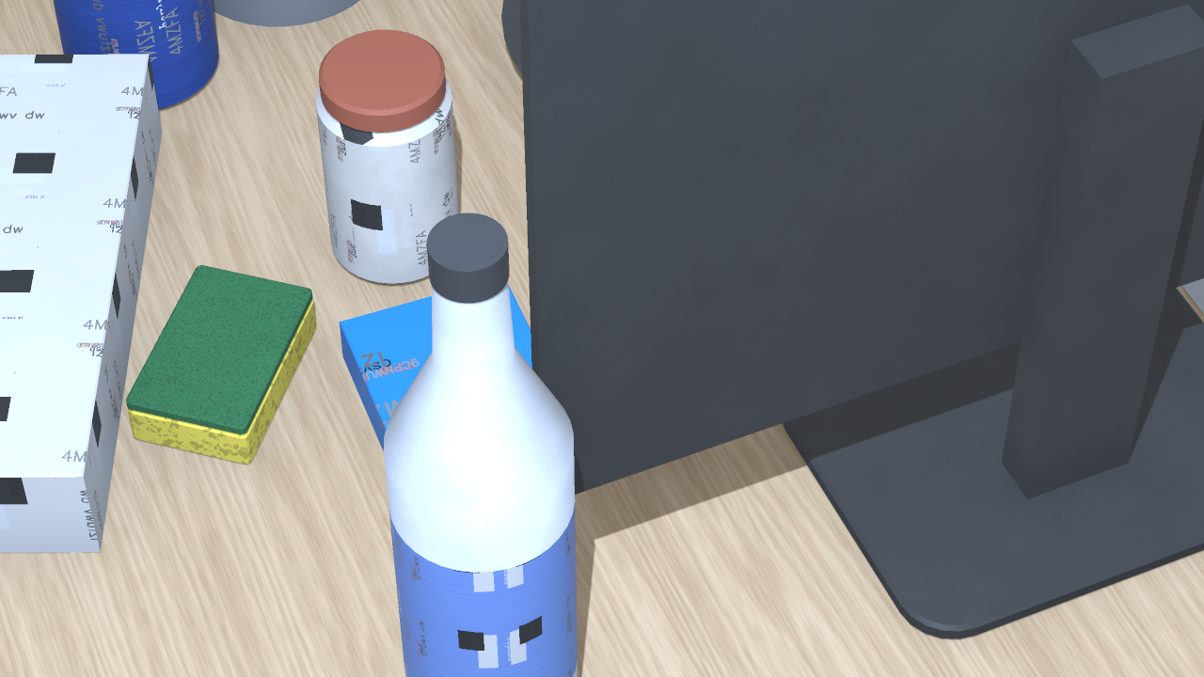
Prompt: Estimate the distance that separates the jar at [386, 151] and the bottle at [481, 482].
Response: Just about 31 centimeters.

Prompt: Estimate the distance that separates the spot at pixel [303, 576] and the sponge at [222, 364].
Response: Just about 12 centimeters.

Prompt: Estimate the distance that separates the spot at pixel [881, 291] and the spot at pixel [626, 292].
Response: Just about 13 centimeters.

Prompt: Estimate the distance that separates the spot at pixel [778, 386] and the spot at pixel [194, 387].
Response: Just about 30 centimeters.

